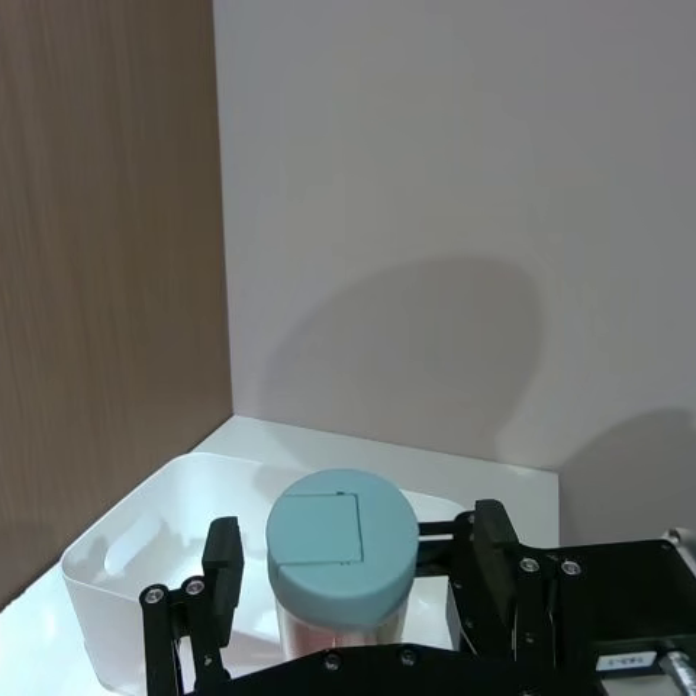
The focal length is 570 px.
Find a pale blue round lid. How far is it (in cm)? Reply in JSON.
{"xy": [342, 528], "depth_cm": 17.7}
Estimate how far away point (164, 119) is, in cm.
65.4
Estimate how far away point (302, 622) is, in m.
0.17
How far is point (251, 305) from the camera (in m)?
0.83
